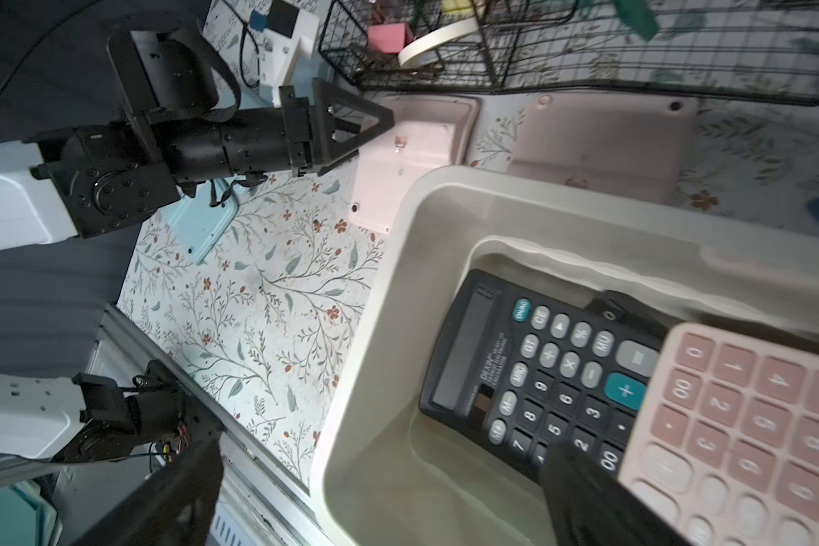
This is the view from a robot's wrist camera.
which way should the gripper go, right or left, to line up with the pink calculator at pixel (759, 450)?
Right.
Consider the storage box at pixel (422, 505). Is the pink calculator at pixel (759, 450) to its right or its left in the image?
Right.
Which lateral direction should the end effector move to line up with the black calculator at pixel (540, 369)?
Right.
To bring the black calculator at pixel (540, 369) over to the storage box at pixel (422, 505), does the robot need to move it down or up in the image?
Down.
